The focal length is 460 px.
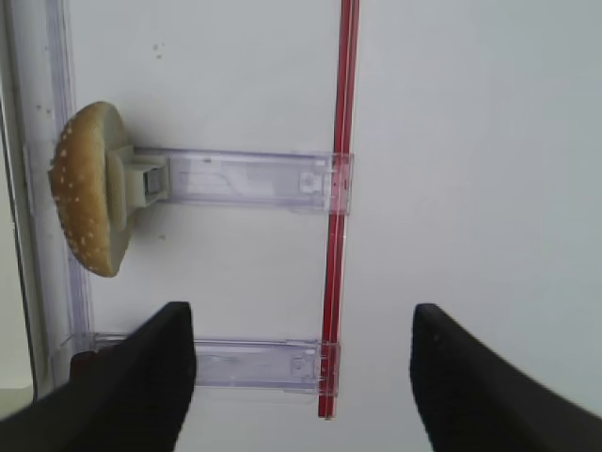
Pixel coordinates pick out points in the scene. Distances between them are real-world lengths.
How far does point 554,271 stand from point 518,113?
0.106m

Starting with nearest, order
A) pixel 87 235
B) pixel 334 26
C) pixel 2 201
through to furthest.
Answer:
pixel 87 235 < pixel 334 26 < pixel 2 201

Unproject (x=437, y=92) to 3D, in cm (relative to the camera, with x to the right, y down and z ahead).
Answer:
(7.9, -7.0, 27.1)

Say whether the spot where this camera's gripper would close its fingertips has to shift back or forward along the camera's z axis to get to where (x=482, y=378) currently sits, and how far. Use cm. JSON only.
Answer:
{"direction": "back", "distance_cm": 3.8}

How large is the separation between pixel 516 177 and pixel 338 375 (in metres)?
0.174

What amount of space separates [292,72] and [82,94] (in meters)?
0.122

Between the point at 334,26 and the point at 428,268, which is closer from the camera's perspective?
the point at 334,26

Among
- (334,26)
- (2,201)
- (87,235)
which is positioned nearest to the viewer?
(87,235)

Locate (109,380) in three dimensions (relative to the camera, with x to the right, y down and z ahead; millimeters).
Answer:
(-34, 29, 80)

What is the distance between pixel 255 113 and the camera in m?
0.272

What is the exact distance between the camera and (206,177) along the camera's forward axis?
28.1cm

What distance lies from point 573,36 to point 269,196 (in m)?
0.198

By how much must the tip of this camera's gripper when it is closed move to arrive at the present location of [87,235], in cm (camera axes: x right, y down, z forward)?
(-9.6, -2.2, 8.7)

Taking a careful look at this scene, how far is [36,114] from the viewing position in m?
0.270

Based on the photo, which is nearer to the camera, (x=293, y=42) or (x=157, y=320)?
(x=157, y=320)

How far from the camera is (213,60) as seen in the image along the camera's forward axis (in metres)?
0.264

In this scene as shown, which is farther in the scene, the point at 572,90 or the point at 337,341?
the point at 337,341

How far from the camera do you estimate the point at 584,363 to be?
317 millimetres

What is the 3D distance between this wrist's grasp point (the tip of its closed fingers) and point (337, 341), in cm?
20.0

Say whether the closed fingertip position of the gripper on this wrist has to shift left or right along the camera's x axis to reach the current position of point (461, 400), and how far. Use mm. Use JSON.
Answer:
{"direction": "right", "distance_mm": 30}

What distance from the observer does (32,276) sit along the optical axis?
0.939 ft

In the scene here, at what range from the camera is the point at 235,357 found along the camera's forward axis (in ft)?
1.023

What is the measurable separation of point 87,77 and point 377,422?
0.959 feet

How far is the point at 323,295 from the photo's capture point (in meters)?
0.302

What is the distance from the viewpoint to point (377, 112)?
0.273 metres

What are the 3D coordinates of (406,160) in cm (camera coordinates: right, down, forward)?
(6.3, -3.1, 28.0)

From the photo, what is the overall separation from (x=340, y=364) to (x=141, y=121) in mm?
203
